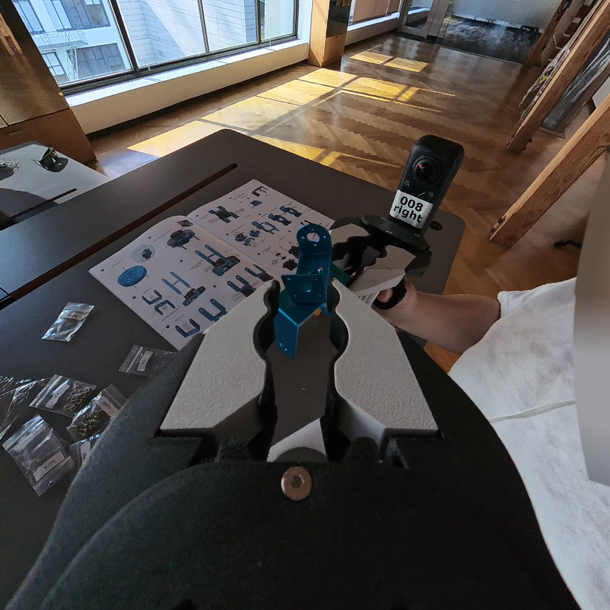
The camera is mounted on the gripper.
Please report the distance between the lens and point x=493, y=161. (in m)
about 3.373 m

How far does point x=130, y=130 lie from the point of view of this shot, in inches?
about 116.3 in

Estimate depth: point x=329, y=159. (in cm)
about 296.8 cm

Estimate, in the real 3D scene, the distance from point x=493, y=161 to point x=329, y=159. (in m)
about 2.250 m

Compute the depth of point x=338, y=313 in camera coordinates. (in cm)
about 10.4 cm

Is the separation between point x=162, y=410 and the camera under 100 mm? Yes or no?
yes

